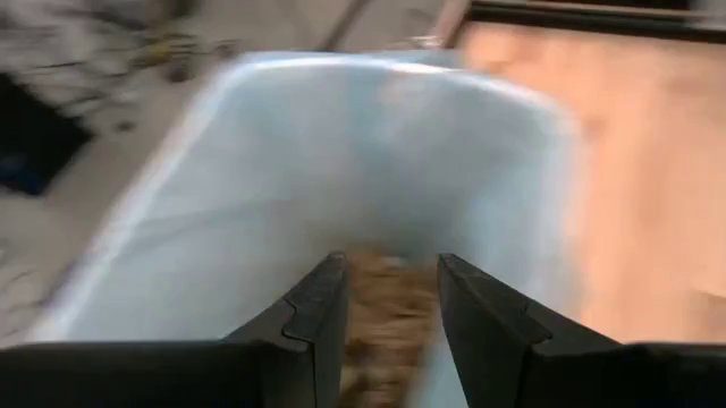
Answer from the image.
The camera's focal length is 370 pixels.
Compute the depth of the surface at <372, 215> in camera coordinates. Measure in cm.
29 cm
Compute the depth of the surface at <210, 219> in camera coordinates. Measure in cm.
22 cm
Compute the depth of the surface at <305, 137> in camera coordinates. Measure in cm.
23 cm
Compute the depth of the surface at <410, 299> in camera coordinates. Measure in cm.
34 cm
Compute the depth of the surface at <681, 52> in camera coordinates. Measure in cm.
45 cm
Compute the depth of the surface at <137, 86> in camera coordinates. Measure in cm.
222 cm
